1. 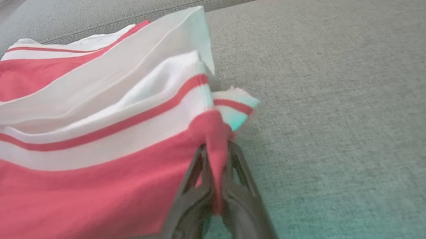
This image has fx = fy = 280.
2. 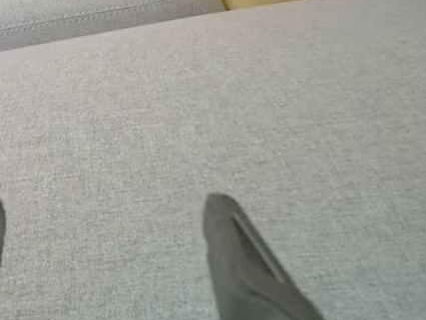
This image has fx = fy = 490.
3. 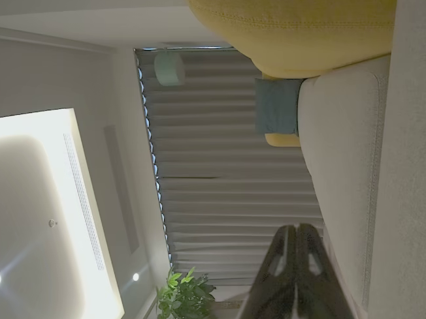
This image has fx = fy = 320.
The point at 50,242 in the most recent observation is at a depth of 307.0 cm.
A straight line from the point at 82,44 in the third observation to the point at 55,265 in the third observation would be 195.6 cm long.
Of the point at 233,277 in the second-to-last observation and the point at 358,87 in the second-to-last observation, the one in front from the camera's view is the point at 233,277 in the second-to-last observation.
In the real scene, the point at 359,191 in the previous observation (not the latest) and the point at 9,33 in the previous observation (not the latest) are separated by 45.6 cm, point to point.
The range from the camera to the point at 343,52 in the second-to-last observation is 31.3 cm.
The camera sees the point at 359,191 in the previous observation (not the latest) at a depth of 21.3 cm.
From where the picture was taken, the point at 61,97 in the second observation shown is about 28.2 cm away.
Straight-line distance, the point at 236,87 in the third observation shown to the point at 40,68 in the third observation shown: 177.2 cm.
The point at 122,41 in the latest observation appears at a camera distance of 318.9 cm.
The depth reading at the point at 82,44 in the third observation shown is 331.5 cm.
